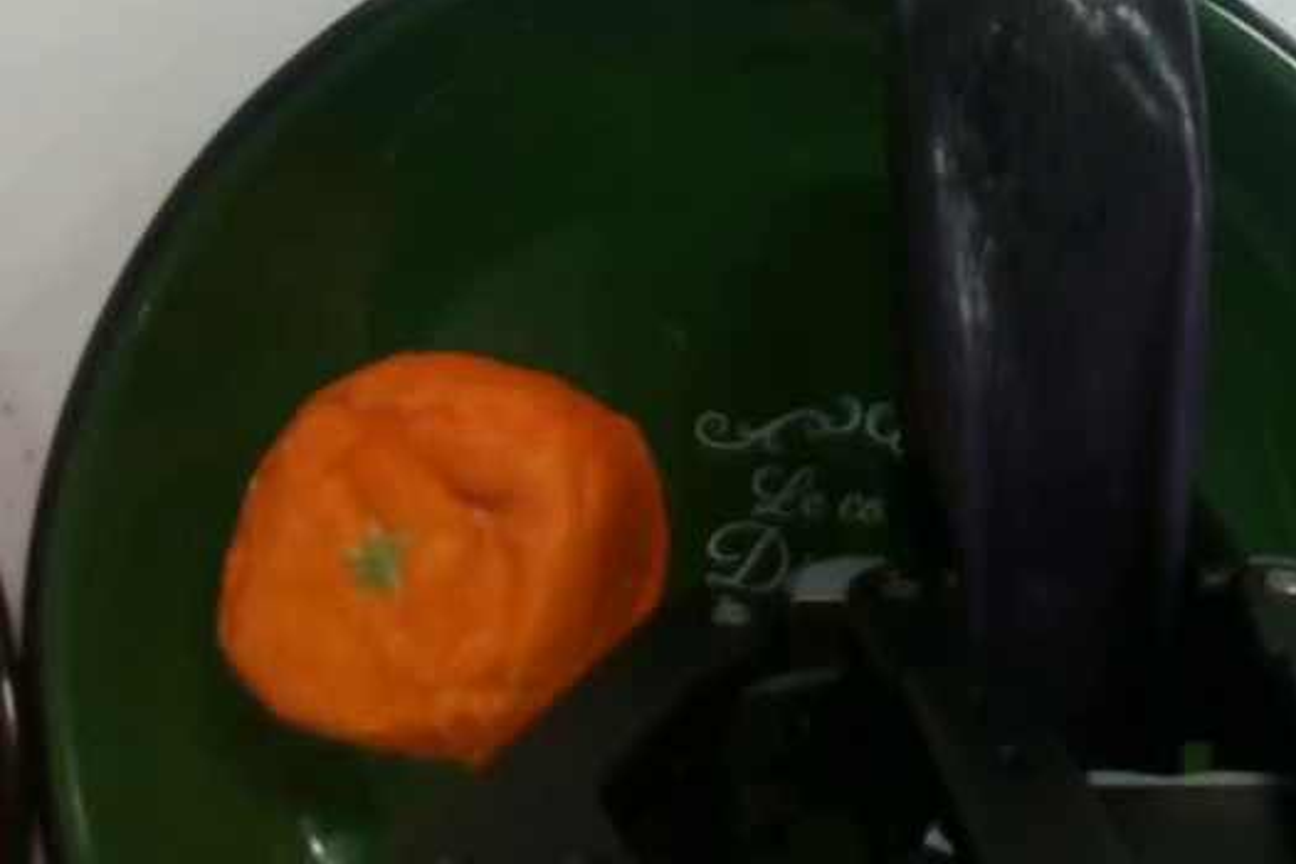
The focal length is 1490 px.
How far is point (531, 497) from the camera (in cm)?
20.6
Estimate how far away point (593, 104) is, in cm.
25.4
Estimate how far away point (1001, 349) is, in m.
0.149
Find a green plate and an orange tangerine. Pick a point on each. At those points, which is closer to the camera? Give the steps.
Green plate: pixel (494, 127), depth ≈ 25.0 cm
Orange tangerine: pixel (448, 549), depth ≈ 20.4 cm
Compare the depths: 20.4 < 25.0
Answer: orange tangerine
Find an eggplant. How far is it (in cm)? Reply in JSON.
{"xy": [1060, 272], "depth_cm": 14.8}
